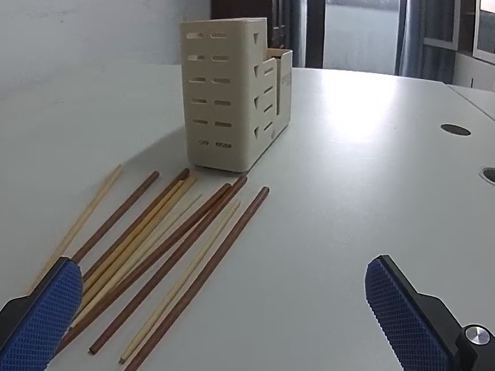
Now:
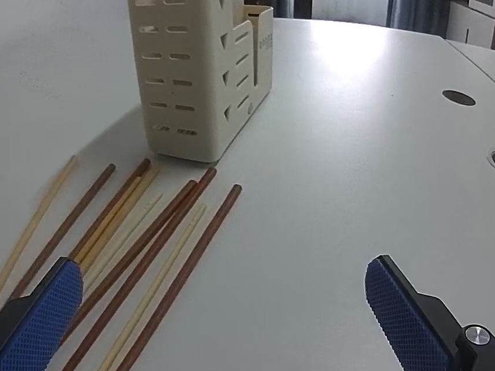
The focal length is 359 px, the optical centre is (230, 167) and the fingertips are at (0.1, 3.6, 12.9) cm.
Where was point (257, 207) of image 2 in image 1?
[277, 215]
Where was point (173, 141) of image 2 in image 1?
[211, 153]
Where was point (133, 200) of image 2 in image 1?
[176, 197]
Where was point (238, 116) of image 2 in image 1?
[264, 137]
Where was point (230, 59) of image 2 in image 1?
[259, 87]
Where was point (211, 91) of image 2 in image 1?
[245, 111]
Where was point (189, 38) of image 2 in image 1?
[230, 65]
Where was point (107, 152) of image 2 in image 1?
[150, 162]
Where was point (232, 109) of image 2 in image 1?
[260, 129]
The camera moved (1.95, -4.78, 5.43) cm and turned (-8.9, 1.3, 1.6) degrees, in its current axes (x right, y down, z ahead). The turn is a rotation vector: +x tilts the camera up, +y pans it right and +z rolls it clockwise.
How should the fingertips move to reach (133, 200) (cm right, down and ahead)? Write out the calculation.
In image 1: (176, 197)
Lens distortion: small
With the camera's turn undone = (176, 197) rotated by (8.9, -1.3, -1.6) degrees = (168, 143)
Disparity in y = 143 - 200 = -57 px
Pixels from centre = 143 - 167 = -24 px
Depth = (focal length * move down - pixels from centre * move ahead) / disparity = (359 * (-4.78) - (-24) * 5.43) / (-57) = (-1716.02 - (-130.32)) / (-57) = -1585.7 / (-57) = 27.8 cm
Right of the camera ≈ -7.7 cm
Down from the camera ≈ 2.6 cm
From the fingertips = (right, down, depth) - fingertips = (-7.7, 2.6, 27.8) - (0.1, 3.6, 12.9) = (-7.8, -1.0, 14.9) cm
If I closed now, would that point be between the fingertips? no
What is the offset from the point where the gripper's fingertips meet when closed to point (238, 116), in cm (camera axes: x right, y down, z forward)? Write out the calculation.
In image 1: (264, 137)
Lens distortion: small
With the camera's turn undone = (264, 137) rotated by (8.9, -1.3, -1.6) degrees = (255, 79)
Disparity in y = 79 - 116 = -37 px
Pixels from centre = 79 - 167 = -88 px
Depth = (focal length * move down - pixels from centre * move ahead) / disparity = (359 * (-4.78) - (-88) * 5.43) / (-37) = (-1716.02 - (-477.84)) / (-37) = -1238.18 / (-37) = 33.5 cm
Right of the camera = (x - centre x) * depth / focal length = (238 - 230) * 33.5 / 359 = 0.7 cm
Down from the camera = (y - centre y) * depth / focal length = (116 - 167) * 33.5 / 359 = -4.8 cm
From the fingertips = (right, down, depth) - fingertips = (0.7, -4.8, 33.5) - (0.1, 3.6, 12.9) = (0.6, -8.4, 20.6) cm
If I closed now, would that point be between the fingertips? no
